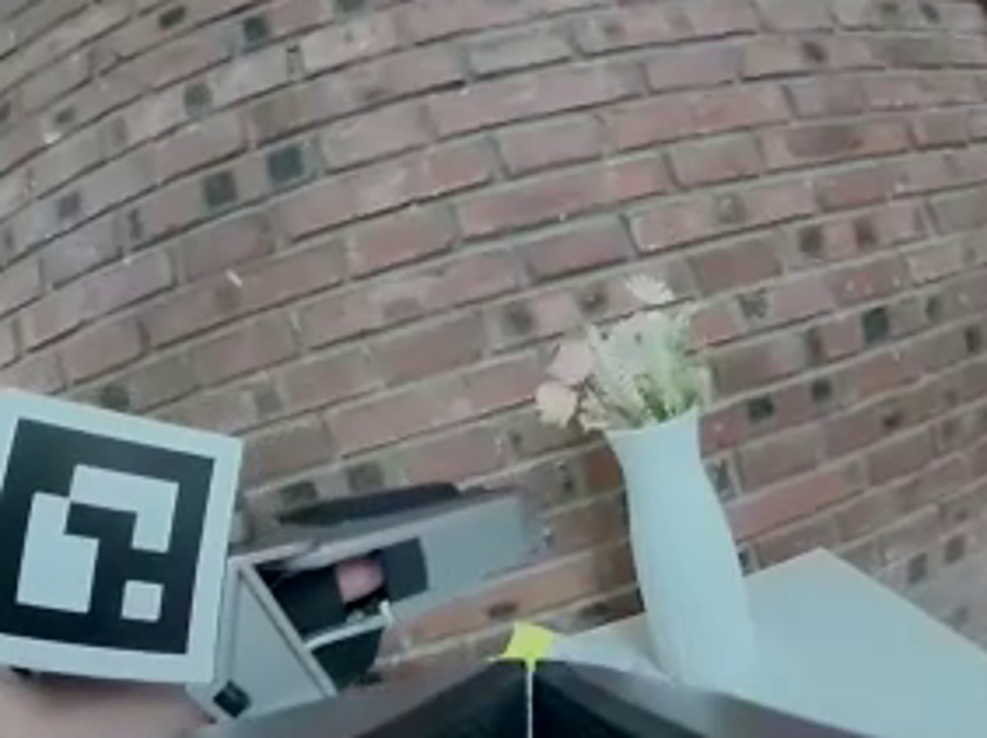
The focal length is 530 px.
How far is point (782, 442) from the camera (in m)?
0.59
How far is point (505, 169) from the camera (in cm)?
52.0
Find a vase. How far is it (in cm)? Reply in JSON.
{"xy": [680, 529], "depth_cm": 40.7}
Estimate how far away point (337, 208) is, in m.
0.51
